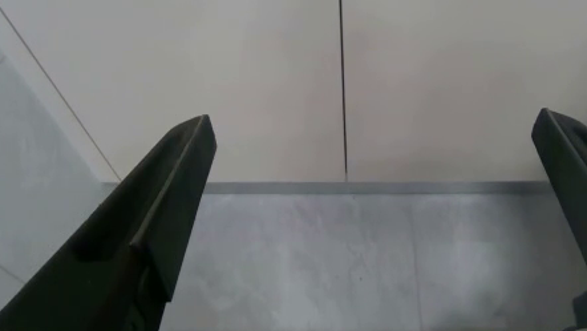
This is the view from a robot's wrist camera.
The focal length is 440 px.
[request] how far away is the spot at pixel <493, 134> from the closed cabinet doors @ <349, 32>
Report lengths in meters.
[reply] Around 0.276 meters
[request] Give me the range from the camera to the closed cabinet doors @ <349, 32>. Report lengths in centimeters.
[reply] Around 48.8 centimeters
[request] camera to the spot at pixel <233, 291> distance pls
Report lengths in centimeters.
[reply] Around 74.0 centimeters
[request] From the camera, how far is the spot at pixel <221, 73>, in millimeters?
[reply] Around 560 millimeters
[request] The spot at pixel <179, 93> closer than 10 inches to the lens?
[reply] Nope
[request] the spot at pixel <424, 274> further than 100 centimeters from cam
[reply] Nope
